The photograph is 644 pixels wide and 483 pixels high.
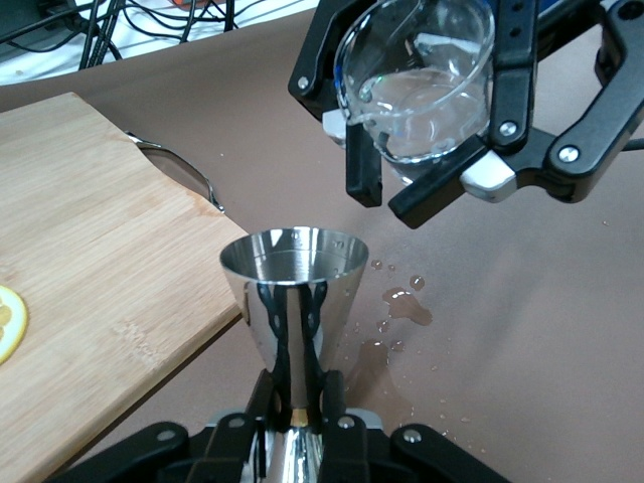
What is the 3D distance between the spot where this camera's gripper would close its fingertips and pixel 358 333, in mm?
89

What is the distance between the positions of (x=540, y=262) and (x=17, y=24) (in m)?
0.510

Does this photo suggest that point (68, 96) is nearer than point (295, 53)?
Yes

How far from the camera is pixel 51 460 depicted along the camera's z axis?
16.8 cm

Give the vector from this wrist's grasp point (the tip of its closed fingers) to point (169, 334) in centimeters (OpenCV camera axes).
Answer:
(-7.3, -1.5, 4.3)

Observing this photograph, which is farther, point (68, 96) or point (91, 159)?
point (68, 96)

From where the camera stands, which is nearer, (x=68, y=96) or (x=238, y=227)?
(x=238, y=227)

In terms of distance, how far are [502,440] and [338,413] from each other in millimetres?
149

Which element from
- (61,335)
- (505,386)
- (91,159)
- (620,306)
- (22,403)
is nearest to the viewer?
(22,403)

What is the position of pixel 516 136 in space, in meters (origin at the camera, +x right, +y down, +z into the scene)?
(0.065, -0.037, 0.132)

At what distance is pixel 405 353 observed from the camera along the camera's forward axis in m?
0.245

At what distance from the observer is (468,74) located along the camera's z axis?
5.12 inches

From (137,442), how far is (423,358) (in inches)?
7.07

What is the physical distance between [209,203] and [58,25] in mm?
285

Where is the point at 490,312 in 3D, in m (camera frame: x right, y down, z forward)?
(0.117, 0.047, 0.276)

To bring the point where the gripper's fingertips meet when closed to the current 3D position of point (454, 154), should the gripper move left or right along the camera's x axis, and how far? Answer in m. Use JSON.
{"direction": "right", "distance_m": 0.058}

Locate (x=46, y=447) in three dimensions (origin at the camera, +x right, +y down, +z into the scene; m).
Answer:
(-0.121, 0.088, 0.168)

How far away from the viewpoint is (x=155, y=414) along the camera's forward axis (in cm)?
19.8

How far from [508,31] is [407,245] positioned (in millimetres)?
182

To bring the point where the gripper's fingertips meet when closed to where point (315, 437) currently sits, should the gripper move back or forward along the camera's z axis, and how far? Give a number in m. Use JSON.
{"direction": "back", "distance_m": 0.029}

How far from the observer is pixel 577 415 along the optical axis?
24.0cm

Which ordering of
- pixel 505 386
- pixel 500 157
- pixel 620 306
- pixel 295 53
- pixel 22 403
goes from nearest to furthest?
pixel 500 157 < pixel 22 403 < pixel 505 386 < pixel 620 306 < pixel 295 53

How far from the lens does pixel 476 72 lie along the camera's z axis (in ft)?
0.427

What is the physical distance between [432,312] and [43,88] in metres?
0.373

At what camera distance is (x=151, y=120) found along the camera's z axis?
338mm

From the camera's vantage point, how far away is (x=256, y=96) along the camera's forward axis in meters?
0.389

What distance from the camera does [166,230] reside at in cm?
24.8
